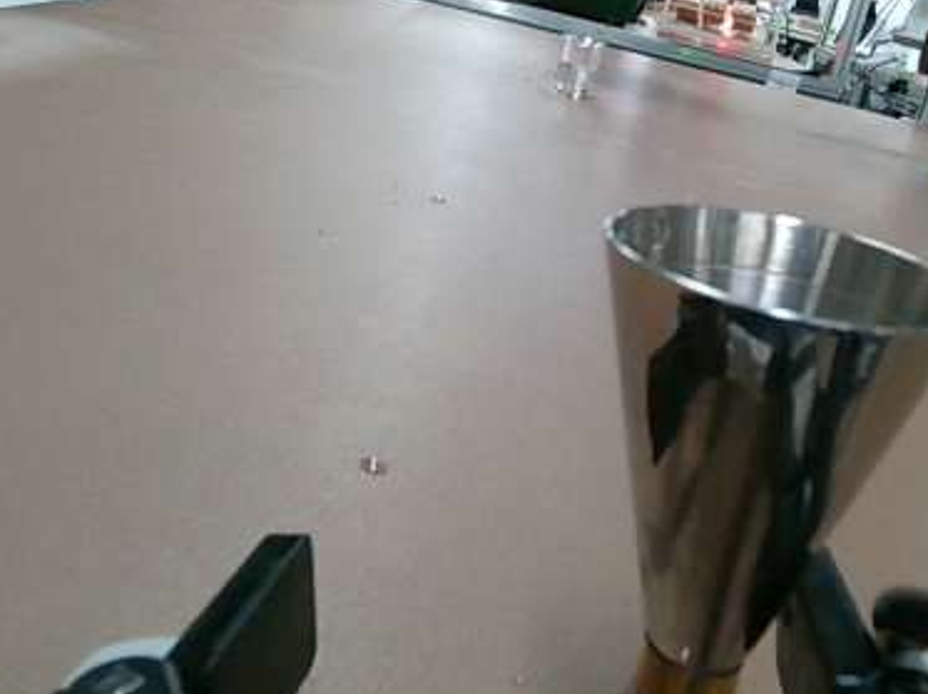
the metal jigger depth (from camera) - 110 millimetres
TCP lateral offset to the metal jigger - right: 31 millimetres
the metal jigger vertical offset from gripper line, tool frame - up: 55 millimetres
